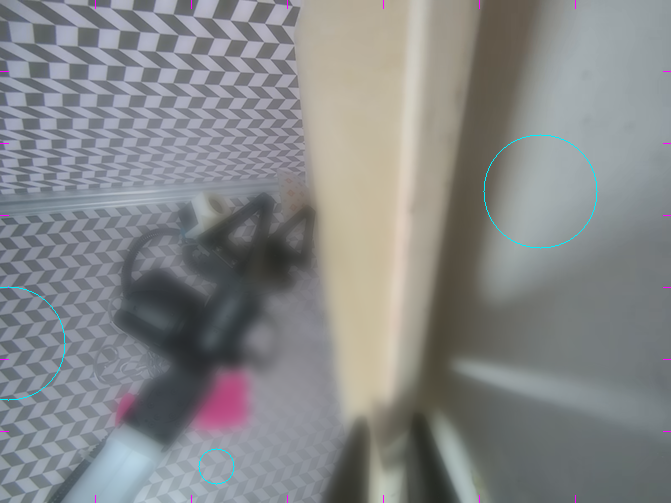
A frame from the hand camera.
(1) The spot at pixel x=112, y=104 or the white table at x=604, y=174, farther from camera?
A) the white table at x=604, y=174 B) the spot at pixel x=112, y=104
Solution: B) the spot at pixel x=112, y=104
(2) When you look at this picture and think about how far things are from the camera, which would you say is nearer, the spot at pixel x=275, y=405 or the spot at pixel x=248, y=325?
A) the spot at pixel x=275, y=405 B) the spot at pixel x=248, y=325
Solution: B) the spot at pixel x=248, y=325
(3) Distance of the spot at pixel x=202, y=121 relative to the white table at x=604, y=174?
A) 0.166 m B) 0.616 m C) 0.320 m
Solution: B) 0.616 m
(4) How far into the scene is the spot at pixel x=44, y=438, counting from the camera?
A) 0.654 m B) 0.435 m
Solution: A) 0.654 m
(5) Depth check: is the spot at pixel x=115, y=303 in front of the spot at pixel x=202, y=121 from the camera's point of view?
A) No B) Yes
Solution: A) No
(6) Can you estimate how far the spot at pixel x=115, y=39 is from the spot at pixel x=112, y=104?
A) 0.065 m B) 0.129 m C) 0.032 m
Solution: B) 0.129 m
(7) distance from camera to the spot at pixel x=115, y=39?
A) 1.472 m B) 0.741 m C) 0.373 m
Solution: C) 0.373 m
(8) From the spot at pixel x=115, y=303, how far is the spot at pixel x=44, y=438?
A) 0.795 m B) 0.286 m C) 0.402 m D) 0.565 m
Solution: B) 0.286 m
